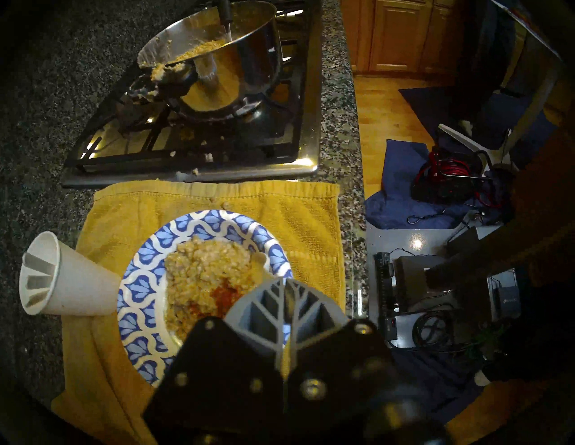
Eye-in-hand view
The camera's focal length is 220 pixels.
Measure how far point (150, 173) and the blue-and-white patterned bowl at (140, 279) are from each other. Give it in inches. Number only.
7.0
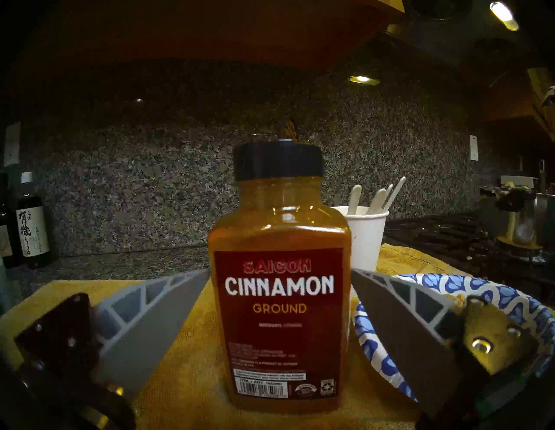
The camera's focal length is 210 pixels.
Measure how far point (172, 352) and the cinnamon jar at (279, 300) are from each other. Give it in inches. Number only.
5.6
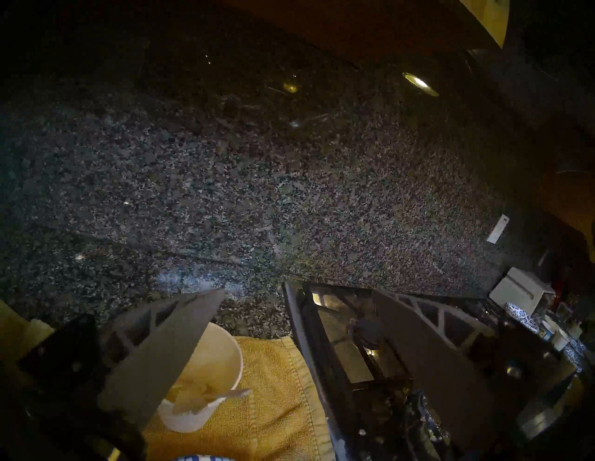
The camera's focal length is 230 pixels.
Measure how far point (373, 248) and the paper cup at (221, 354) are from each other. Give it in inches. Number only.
18.7
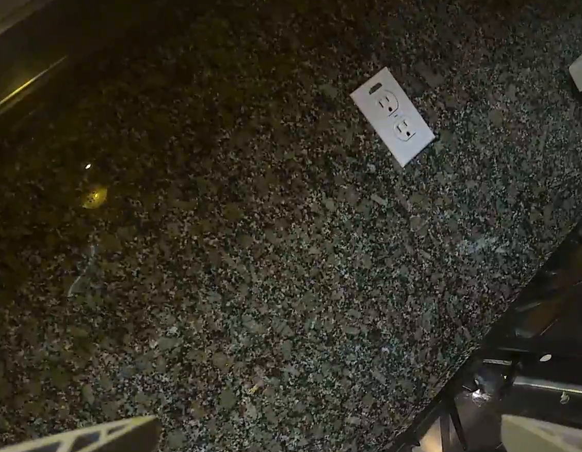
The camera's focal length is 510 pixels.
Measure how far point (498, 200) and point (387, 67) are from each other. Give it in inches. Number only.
9.4
